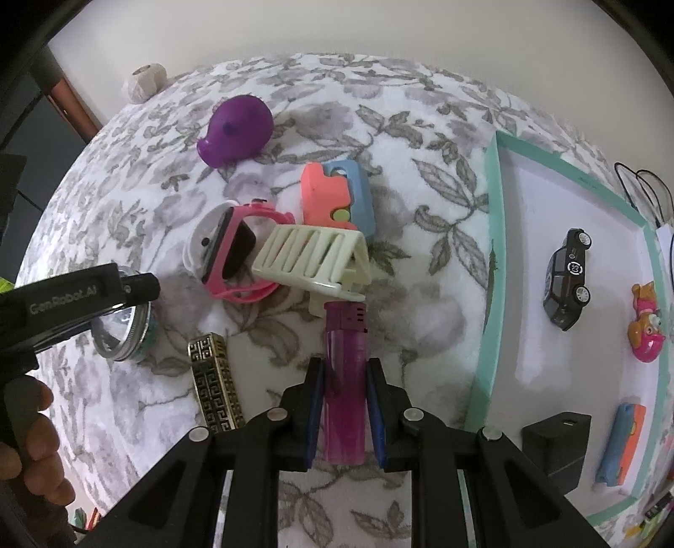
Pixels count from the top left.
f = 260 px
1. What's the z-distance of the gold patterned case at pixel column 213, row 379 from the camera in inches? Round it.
5 in
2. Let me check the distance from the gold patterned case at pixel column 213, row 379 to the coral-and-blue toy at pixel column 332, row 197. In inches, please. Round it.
5 in
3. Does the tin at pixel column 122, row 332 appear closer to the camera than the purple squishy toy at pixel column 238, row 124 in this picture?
Yes
